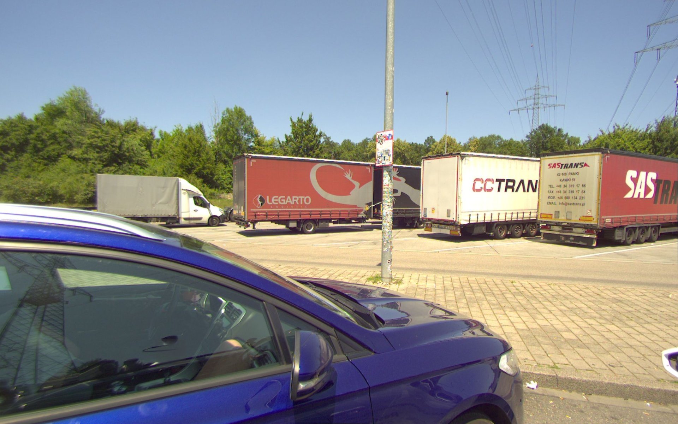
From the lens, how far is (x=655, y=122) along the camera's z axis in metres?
35.6

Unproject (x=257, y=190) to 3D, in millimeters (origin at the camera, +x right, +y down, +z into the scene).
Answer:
(-4243, -1160, 17645)

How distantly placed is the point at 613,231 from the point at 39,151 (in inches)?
2018

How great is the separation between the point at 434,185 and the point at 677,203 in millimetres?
13580

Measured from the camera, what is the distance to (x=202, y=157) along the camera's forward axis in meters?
37.1

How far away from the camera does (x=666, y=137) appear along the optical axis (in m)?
35.7

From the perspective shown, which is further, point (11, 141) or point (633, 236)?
point (11, 141)

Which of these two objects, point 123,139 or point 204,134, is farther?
point 204,134

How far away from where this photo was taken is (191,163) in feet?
120

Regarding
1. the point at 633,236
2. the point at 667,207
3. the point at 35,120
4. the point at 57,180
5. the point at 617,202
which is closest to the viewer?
the point at 617,202

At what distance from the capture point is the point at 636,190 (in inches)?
634

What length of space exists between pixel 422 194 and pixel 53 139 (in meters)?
47.4

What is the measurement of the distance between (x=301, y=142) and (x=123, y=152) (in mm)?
19572

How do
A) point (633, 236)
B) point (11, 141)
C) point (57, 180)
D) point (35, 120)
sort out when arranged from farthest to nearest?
1. point (35, 120)
2. point (11, 141)
3. point (57, 180)
4. point (633, 236)

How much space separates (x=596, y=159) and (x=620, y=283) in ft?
30.5

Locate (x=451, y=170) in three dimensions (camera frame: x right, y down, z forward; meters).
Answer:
(5.08, -1.94, 16.01)

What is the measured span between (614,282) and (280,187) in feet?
47.1

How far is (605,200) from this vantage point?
14.7m

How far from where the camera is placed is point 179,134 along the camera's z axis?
41.9 meters

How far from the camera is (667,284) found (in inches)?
288

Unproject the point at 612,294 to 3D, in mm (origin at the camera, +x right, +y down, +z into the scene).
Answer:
(4550, 1284, 5845)

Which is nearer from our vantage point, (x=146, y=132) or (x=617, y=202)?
(x=617, y=202)

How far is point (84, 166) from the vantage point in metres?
35.4
